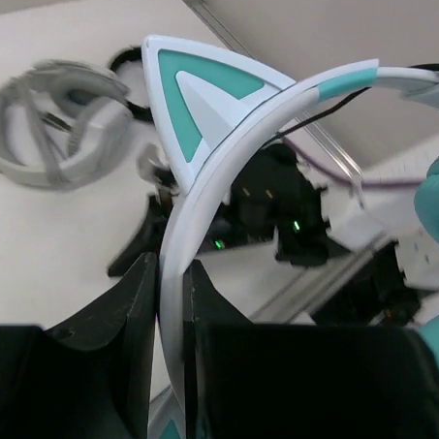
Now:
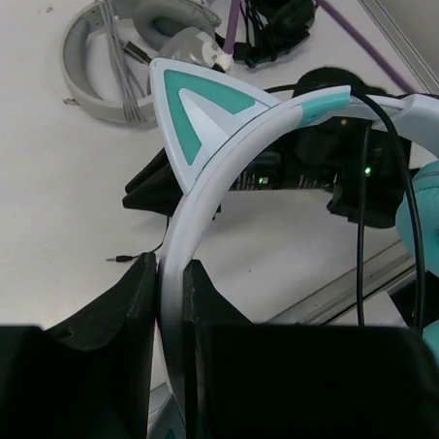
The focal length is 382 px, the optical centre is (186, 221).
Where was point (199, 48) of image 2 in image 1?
[111, 115]
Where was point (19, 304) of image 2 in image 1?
out of view
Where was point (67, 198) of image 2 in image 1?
out of view
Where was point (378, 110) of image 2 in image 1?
moved
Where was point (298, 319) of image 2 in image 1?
hidden
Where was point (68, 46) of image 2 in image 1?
out of view
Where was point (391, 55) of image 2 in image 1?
hidden
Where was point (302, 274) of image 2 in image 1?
hidden
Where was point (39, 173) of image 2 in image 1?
out of view
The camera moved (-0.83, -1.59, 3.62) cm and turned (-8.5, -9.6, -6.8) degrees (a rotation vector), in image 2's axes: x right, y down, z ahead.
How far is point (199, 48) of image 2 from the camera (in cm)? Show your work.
Same point in image 1: (111, 115)
Lens distortion: small
With the camera's turn undone = (111, 115) rotated by (8.5, 9.6, 6.8) degrees = (191, 48)
Disparity in x = 191 - 199 = -8 px, too small to triangulate
Depth by eye ≈ 48.1 cm
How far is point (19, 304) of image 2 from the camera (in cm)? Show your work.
Same point in image 1: out of view, so can't triangulate
Depth by eye ≈ 44.1 cm
